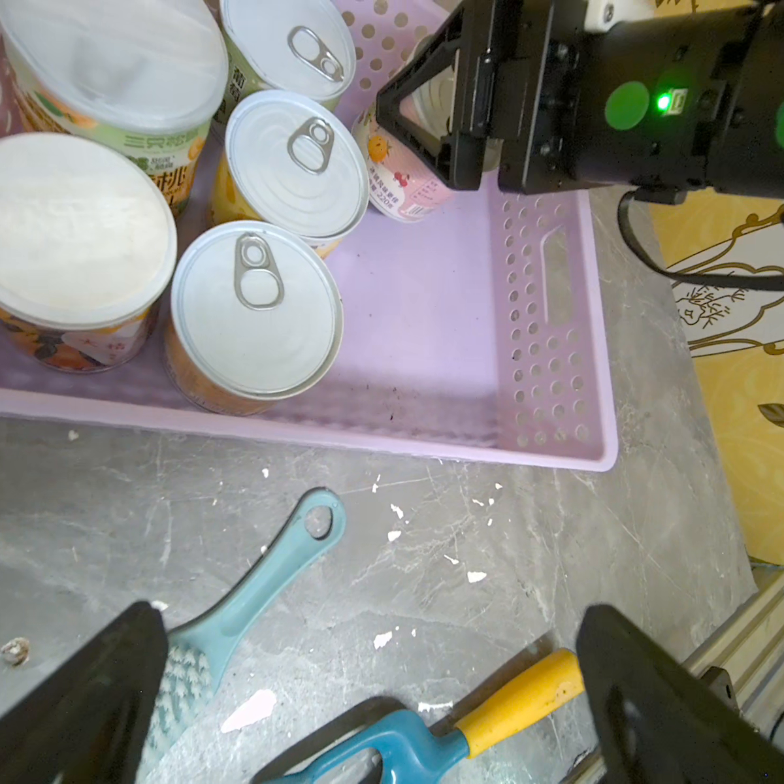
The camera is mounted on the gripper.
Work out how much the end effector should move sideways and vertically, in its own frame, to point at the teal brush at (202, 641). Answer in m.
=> left 0.075m / down 0.105m
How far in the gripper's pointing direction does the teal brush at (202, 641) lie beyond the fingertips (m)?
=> 0.068m
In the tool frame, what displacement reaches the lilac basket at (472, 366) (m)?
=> right 0.082m / down 0.052m / forward 0.237m
